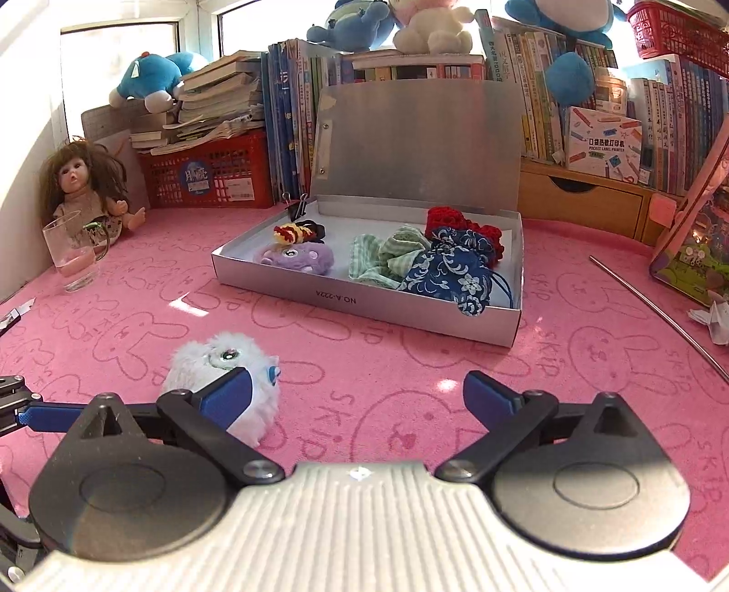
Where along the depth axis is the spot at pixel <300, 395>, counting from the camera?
approximately 214 millimetres

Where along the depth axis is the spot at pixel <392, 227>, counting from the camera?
approximately 447 millimetres

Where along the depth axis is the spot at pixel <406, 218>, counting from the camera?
approximately 456 millimetres

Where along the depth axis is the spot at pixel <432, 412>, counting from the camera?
approximately 198 millimetres

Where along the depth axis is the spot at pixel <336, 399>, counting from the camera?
approximately 211 millimetres

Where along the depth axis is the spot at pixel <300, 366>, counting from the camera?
approximately 238 millimetres

